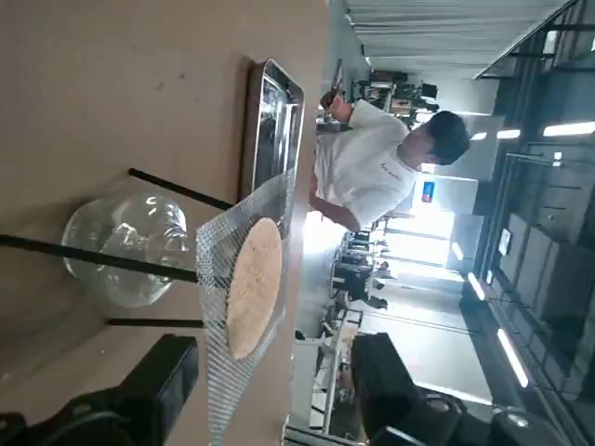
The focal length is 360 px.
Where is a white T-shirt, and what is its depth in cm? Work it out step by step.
Position in the image: (360, 172)
Edges: (326, 199), (406, 127)
Span in the image = sqrt((406 - 326)**2 + (199 - 127)**2) = 108 px
Physical span ~ 46.3 cm
Distance from the camera = focal length * physical span / span in the image = 360 * 46.3 / 108 = 154.3 cm
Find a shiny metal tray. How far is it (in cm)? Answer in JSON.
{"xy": [275, 98], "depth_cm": 55.0}
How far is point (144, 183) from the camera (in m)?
0.291
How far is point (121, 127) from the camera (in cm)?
25.9
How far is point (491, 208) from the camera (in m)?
5.572
